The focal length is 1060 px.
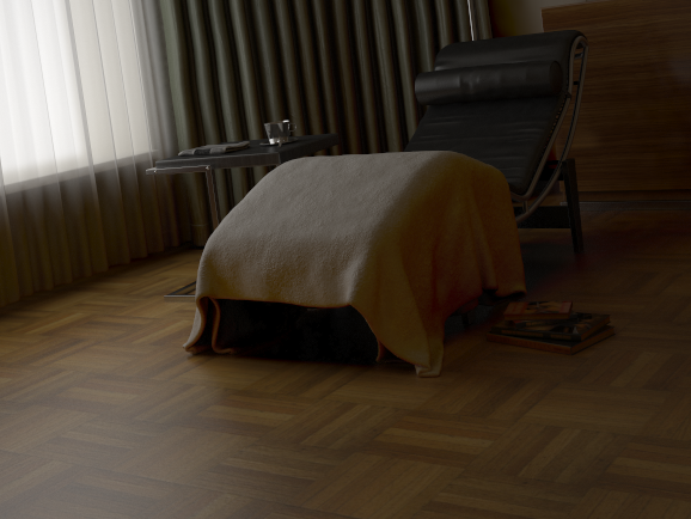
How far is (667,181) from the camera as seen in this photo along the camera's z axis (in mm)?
4430

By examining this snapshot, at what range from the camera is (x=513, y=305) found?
9.93ft

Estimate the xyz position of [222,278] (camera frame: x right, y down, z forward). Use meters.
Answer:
(-0.35, 0.05, 3.04)

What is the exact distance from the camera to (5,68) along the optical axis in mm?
3995

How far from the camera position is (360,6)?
482 cm

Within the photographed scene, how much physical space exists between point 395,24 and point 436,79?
950 mm

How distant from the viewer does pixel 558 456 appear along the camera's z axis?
86.7 inches

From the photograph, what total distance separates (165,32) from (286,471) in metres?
2.89

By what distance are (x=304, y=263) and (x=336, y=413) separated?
468 mm

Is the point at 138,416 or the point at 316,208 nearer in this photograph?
the point at 138,416

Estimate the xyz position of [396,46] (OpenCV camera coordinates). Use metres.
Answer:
(0.24, -1.00, 4.92)

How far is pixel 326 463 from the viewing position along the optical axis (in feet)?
7.54

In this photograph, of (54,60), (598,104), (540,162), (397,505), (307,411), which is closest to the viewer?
(397,505)

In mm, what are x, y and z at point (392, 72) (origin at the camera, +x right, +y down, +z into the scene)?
(223, -876, 4905)

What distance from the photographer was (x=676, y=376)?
2.56m

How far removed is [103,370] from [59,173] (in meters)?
1.36

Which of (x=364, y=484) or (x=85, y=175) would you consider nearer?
(x=364, y=484)

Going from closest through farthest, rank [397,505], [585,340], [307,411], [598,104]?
[397,505] < [307,411] < [585,340] < [598,104]

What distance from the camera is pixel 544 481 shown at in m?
2.10

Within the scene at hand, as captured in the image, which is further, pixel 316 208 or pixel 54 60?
pixel 54 60

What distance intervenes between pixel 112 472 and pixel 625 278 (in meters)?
1.84

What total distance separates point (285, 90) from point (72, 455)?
2.61 m

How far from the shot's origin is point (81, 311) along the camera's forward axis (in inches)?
154
